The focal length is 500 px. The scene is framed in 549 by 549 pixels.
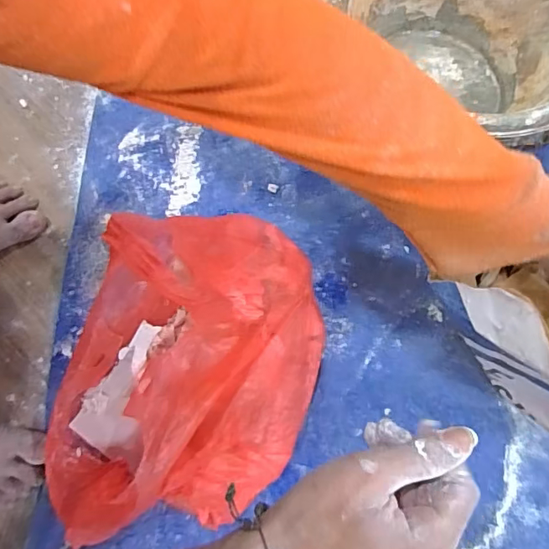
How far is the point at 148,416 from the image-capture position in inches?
18.22

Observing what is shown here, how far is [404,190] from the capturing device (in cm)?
28.2

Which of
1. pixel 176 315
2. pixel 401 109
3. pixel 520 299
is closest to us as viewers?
pixel 401 109

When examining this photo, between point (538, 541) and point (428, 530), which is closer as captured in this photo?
point (428, 530)

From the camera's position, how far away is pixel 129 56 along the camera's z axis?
20.3 centimetres

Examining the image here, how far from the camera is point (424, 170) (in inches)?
10.47

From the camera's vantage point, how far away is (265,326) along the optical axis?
518mm

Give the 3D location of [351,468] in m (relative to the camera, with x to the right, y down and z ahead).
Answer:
(0.043, 0.108, 0.286)

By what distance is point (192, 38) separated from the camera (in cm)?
20.7

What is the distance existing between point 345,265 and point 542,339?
30.5 cm

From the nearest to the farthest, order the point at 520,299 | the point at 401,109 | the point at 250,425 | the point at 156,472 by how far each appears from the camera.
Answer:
the point at 401,109 < the point at 520,299 < the point at 156,472 < the point at 250,425

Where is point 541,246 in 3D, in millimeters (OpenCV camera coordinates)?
(165, -17, 308)

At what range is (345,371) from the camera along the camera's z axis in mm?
578

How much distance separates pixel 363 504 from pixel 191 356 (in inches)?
10.33

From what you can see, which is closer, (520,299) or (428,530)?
(428,530)

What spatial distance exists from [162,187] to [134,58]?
0.41 m

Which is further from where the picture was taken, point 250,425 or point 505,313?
point 250,425

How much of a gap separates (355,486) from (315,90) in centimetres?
21.0

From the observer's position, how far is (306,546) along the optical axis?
27.9cm

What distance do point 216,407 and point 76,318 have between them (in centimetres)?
19.6

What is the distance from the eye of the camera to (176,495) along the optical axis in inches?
20.78

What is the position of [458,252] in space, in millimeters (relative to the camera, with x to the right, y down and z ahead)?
(125, -15, 337)

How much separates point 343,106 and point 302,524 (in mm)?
224
